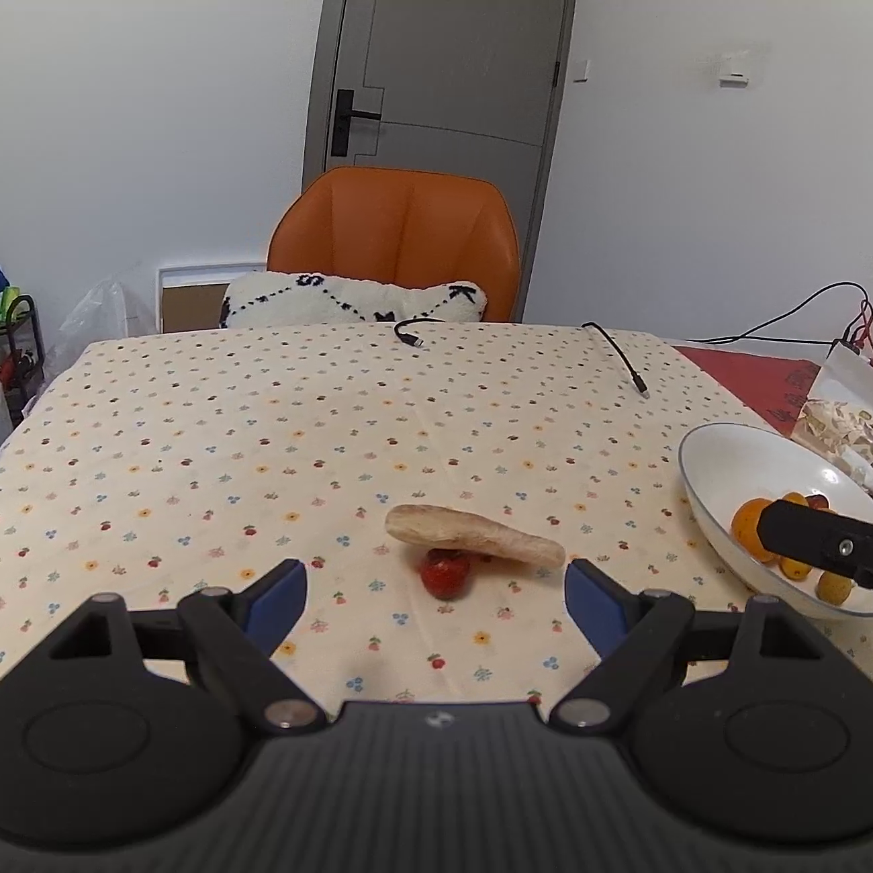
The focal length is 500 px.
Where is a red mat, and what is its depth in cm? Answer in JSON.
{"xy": [758, 375], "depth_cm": 61.4}
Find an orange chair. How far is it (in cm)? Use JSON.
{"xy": [396, 234], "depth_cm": 91.8}
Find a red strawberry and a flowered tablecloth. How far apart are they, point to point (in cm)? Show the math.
Red strawberry: at (444, 575), depth ~ 23.2 cm
Flowered tablecloth: at (243, 428), depth ~ 34.1 cm
Offset across the image ~ 16.2 cm
Depth offset = 34.1 - 23.2 = 10.9 cm
Total distance = sqrt(offset across the image**2 + depth offset**2) = sqrt(16.2**2 + 10.9**2) = 19.5 cm
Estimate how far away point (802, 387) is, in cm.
62.2
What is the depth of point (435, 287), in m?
0.874
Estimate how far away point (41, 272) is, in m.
1.254
